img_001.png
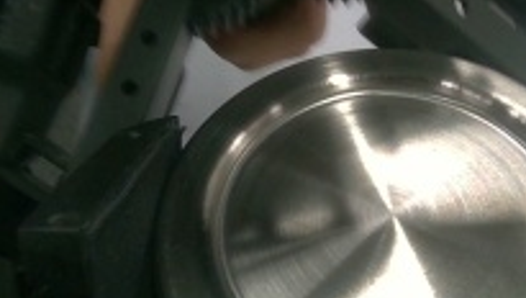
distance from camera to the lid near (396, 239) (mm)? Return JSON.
{"answer_mm": 74}

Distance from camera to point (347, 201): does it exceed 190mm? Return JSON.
{"answer": false}

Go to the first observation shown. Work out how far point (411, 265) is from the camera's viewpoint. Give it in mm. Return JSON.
{"answer_mm": 72}

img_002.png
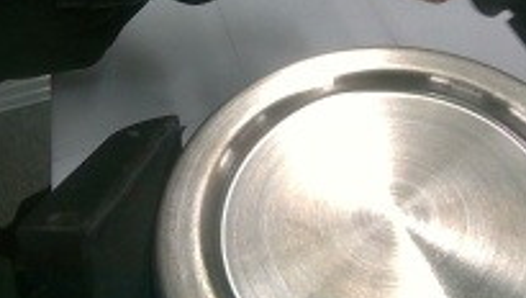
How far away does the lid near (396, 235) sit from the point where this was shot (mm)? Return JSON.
{"answer_mm": 73}

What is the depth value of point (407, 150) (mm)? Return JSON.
{"answer_mm": 79}

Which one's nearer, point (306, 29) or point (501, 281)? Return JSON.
{"answer": "point (501, 281)"}

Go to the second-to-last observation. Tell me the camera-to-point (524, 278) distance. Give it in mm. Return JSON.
{"answer_mm": 69}

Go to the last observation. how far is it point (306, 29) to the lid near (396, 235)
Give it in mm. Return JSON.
{"answer_mm": 284}

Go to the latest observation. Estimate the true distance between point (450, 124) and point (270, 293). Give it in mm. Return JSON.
{"answer_mm": 35}

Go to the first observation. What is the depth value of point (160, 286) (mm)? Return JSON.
{"answer_mm": 75}

